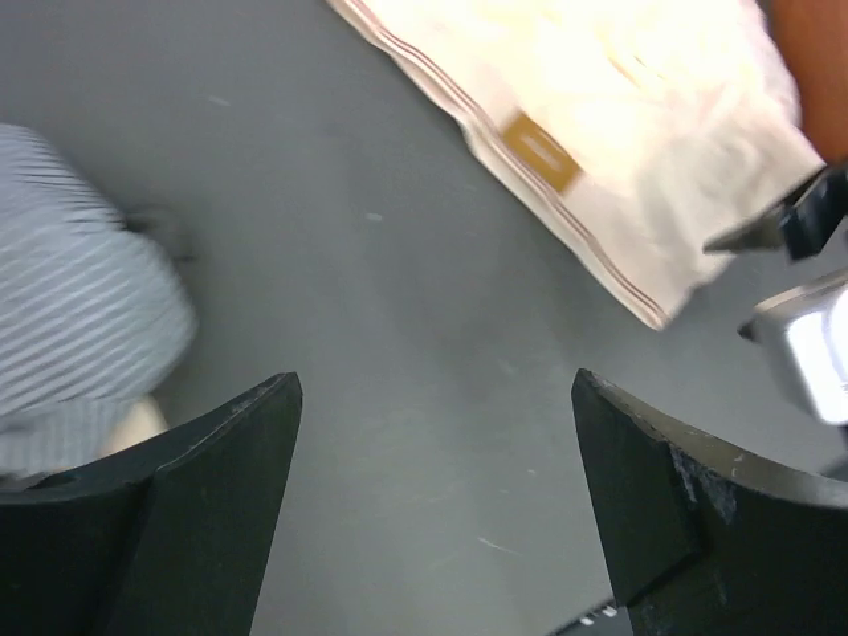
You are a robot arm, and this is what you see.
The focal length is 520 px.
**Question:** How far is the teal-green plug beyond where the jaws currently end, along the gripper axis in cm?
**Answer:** not in the image

